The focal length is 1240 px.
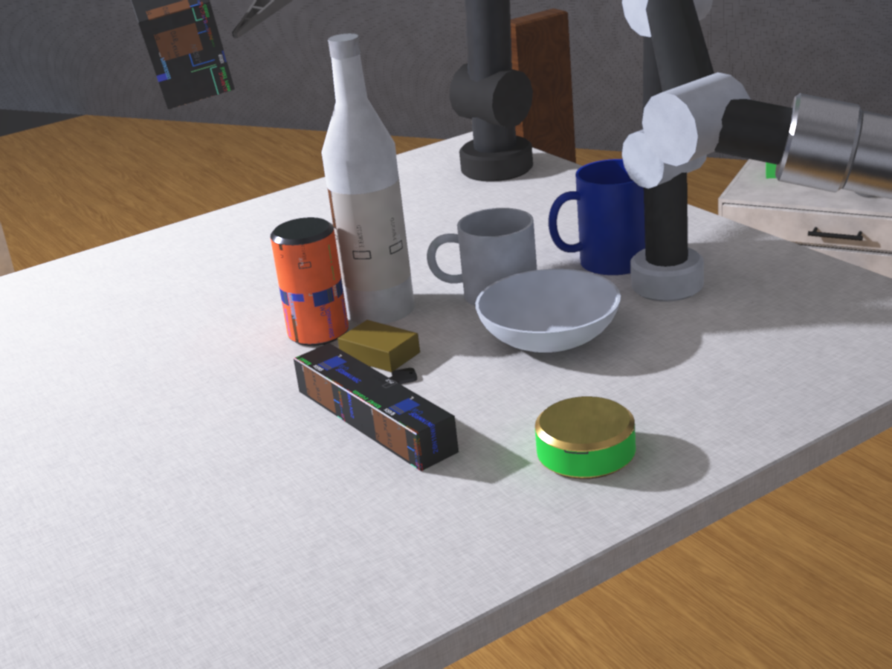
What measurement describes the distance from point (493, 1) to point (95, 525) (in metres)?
0.881

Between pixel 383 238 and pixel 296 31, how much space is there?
369.5 centimetres

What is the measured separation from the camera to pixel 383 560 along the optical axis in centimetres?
96.9

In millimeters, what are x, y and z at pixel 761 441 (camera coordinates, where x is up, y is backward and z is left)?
(-92, -1063, -270)

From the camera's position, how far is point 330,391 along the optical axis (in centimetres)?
116.2

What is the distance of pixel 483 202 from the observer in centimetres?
162.2

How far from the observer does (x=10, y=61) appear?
219.27 inches

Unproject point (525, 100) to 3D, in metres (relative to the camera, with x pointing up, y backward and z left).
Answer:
(0.314, -1.667, -0.106)

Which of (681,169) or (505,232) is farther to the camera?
(505,232)

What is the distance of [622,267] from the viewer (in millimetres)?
1382

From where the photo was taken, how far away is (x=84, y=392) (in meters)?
1.266

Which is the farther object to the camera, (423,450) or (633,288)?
(633,288)

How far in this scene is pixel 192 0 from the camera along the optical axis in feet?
4.194

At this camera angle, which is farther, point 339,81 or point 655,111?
point 339,81

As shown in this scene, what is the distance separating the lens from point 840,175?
951 millimetres

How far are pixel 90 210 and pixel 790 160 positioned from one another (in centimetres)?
377.6

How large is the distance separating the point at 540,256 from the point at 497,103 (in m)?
0.282

